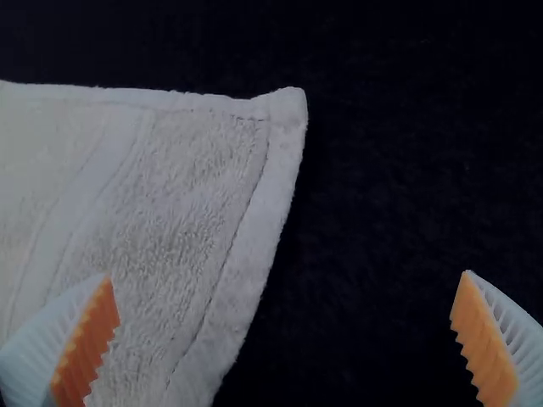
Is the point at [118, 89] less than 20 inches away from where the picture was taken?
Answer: yes
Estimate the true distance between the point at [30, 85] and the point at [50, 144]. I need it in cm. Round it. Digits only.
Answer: 6
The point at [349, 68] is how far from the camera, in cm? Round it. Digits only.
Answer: 16
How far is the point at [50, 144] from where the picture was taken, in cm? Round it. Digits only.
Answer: 18
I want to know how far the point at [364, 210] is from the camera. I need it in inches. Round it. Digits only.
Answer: 6
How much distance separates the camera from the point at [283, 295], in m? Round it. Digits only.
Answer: 0.14
